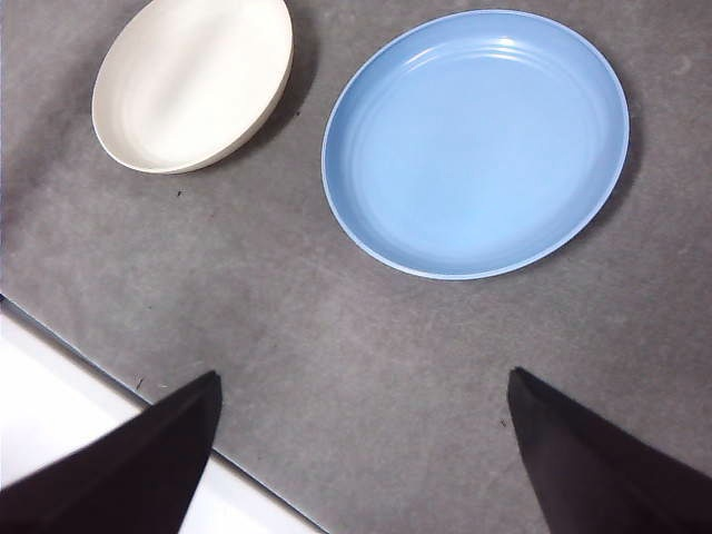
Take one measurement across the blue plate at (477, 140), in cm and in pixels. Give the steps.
Physical size ≈ 19.9 cm
Edges: (323, 145), (629, 145)
Apparent size = 629 − 323 = 306 px
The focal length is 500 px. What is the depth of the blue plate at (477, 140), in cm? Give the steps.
Distance from the camera = focal length × physical size / apparent size = 500 × 19.9 / 306 = 32.5 cm
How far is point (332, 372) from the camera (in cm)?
33.9
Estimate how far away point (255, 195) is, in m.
0.404
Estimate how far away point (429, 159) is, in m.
0.360
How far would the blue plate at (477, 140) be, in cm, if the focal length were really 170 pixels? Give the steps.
Distance from the camera = focal length × physical size / apparent size = 170 × 19.9 / 306 = 11.1 cm
